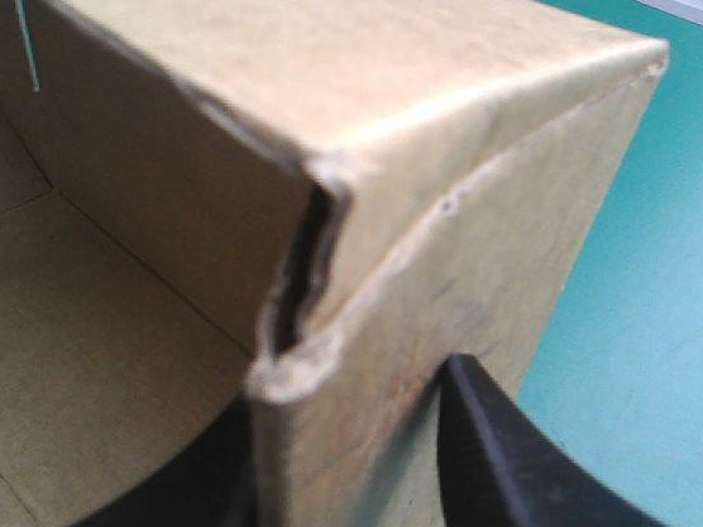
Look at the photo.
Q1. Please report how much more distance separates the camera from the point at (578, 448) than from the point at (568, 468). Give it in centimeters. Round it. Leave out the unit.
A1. 16

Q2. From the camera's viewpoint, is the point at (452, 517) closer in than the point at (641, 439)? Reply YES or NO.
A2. YES

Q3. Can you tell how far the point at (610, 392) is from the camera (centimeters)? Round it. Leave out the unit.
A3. 26

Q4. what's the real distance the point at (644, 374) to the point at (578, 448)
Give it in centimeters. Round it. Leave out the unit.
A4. 5

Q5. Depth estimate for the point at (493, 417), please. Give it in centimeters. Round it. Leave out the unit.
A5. 9

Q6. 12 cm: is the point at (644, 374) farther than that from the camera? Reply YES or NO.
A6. YES

